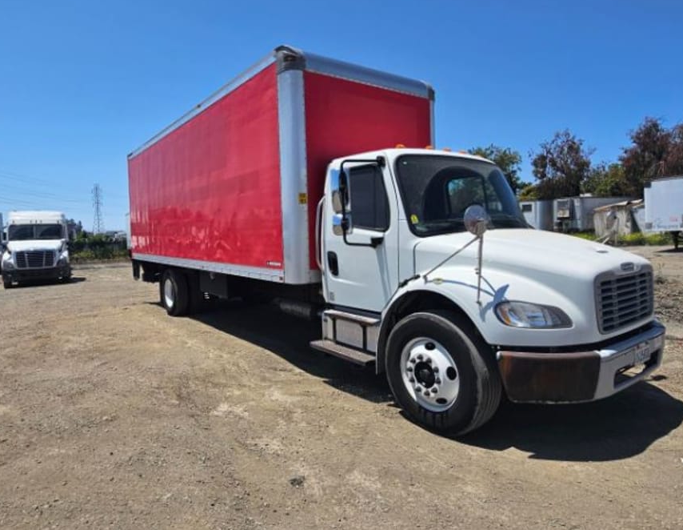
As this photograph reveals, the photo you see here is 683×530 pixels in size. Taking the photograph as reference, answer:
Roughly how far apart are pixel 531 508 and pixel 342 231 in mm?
3020

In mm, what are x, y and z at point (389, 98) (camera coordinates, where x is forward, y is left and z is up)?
(6354, -594, 2079)

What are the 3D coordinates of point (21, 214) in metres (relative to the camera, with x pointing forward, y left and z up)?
(19.60, 12.21, 1.93)

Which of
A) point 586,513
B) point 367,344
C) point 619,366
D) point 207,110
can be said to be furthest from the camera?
point 207,110

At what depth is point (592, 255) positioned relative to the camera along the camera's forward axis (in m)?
4.08

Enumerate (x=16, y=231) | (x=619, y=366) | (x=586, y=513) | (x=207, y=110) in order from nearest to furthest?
1. (x=586, y=513)
2. (x=619, y=366)
3. (x=207, y=110)
4. (x=16, y=231)

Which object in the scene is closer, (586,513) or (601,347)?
(586,513)

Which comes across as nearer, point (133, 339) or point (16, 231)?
point (133, 339)

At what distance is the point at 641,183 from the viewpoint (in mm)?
39458

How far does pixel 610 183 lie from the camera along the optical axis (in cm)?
4297

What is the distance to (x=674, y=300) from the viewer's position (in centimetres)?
928

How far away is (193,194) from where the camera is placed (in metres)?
8.35

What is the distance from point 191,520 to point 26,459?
5.48 feet

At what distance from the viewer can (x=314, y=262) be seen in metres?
5.75

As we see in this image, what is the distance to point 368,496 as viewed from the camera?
3.32 m

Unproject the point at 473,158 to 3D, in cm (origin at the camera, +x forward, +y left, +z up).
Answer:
(547, -142, 115)

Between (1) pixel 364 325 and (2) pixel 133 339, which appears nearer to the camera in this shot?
(1) pixel 364 325

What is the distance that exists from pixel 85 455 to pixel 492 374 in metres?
3.10

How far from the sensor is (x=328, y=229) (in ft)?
18.2

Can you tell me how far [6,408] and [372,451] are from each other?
141 inches

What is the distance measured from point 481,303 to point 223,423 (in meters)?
2.46

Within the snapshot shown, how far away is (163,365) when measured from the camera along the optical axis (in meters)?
6.42

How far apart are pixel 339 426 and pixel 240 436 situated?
2.75 feet
